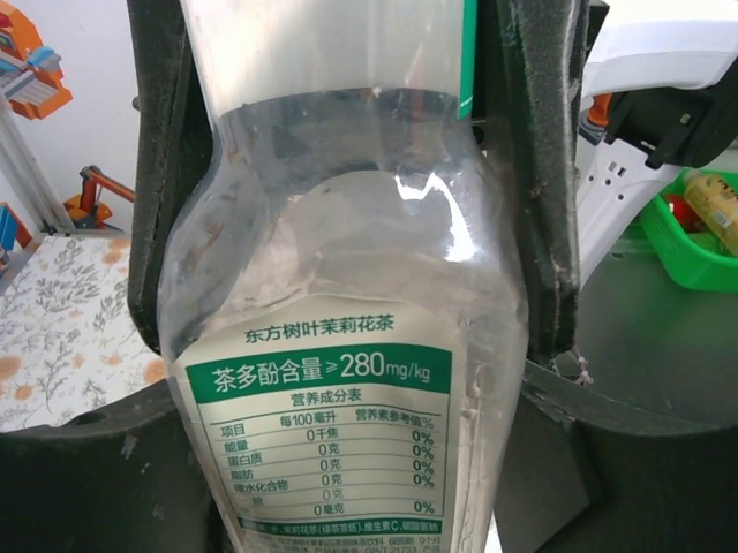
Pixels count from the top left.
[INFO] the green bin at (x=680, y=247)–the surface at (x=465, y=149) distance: 0.812 metres
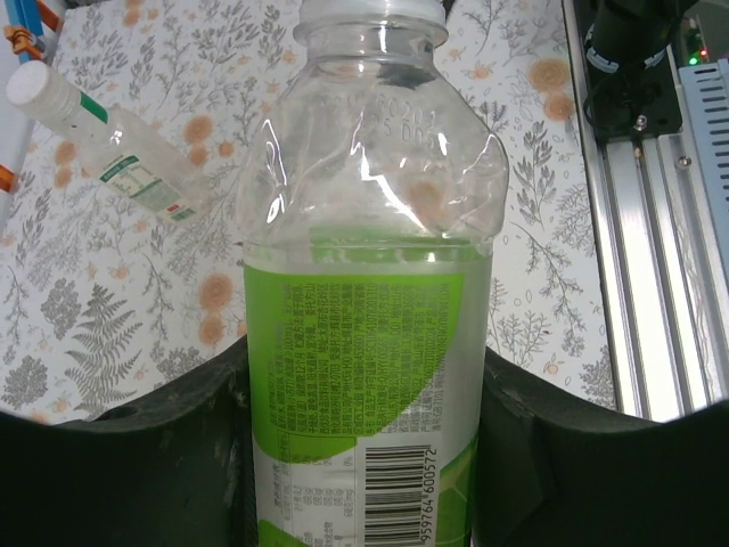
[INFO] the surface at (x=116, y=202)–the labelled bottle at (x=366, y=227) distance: 0.565 metres
